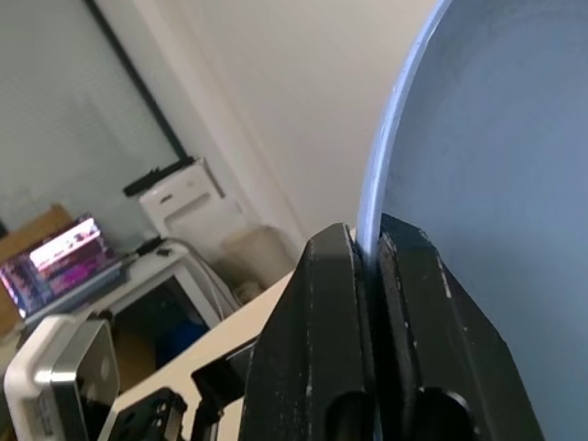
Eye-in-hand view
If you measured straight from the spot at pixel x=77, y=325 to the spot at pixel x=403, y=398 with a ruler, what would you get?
approximately 19.3 cm

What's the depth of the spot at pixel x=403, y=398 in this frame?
approximately 6.3 cm

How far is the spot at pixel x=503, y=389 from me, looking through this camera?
approximately 6.2 cm

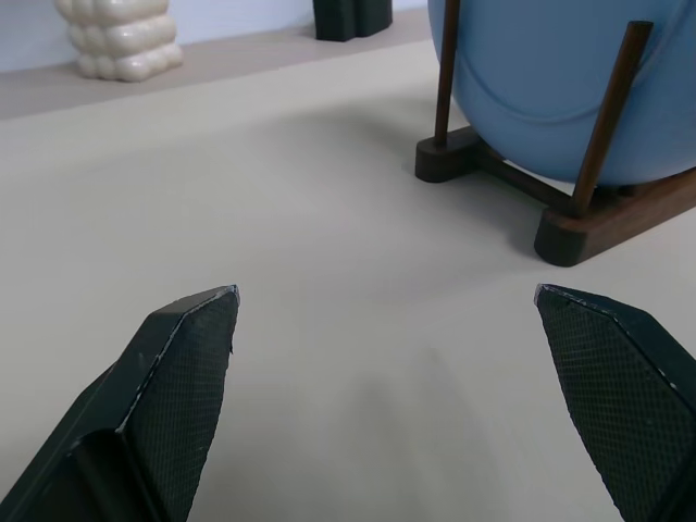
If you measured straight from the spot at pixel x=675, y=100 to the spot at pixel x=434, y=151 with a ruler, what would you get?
approximately 11.8 cm

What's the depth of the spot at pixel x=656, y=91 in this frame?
approximately 14.9 cm

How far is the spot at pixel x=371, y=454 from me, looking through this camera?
approximately 11.8 cm

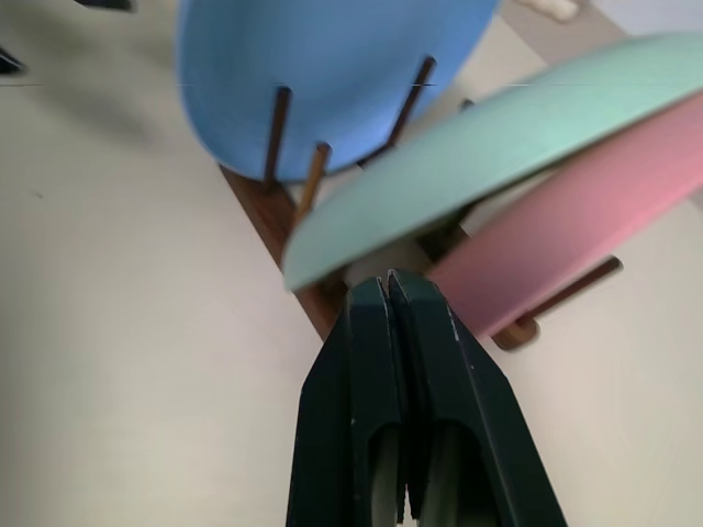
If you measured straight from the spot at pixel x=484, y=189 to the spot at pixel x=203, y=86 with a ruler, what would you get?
approximately 14.9 cm

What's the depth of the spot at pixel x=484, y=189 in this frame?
approximately 11.0 cm

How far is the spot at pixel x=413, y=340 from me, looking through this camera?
approximately 7.0 cm

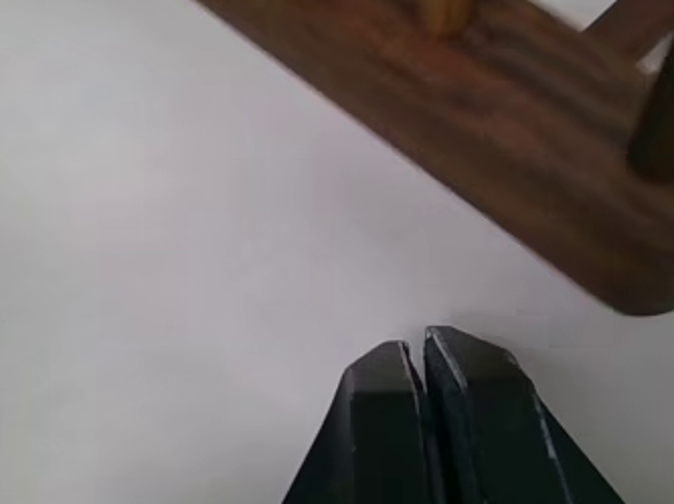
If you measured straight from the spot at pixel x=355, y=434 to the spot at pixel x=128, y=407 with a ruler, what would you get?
approximately 5.3 cm

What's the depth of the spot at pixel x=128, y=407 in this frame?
approximately 11.3 cm

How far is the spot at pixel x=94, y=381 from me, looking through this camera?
approximately 11.6 cm

